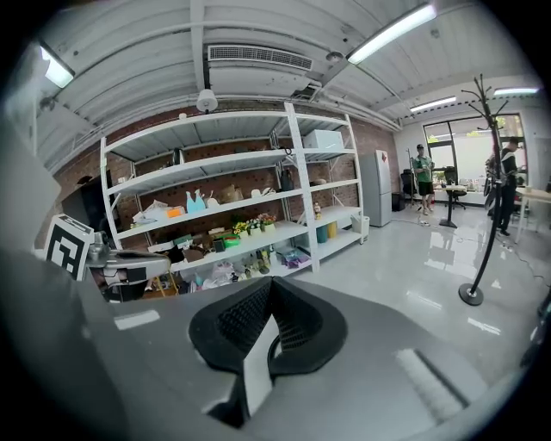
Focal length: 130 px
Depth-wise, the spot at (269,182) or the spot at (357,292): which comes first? The spot at (357,292)
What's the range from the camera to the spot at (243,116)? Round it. Roughly 3 feet
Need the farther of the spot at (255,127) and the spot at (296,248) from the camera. The spot at (296,248)
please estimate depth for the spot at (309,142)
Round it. Roughly 5 feet
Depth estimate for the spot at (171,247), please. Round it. Roughly 4 feet
